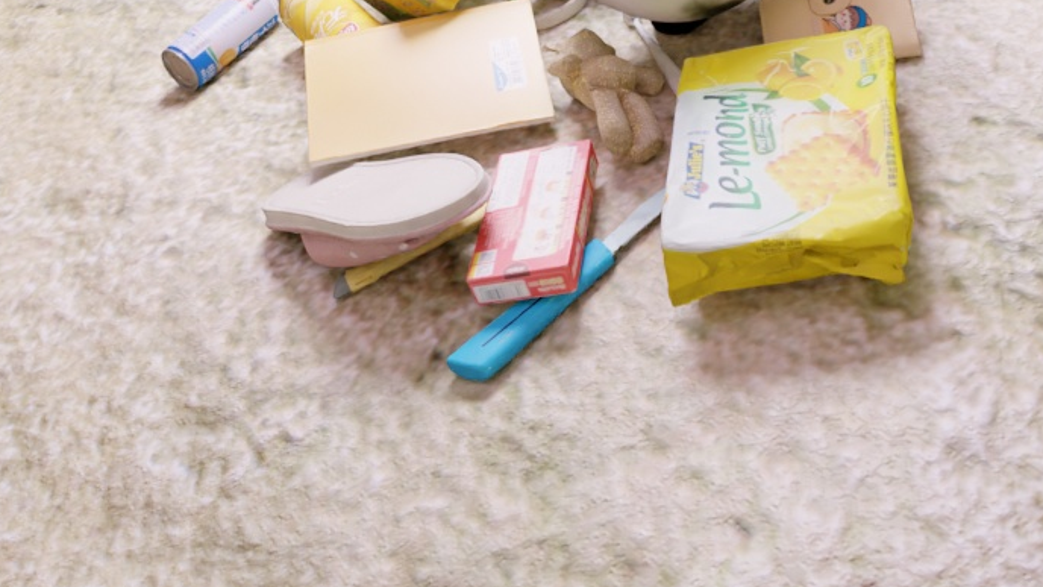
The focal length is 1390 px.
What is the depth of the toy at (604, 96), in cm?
111.9
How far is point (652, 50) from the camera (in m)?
1.170
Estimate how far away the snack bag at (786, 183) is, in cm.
95.2
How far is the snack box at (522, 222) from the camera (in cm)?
101.0
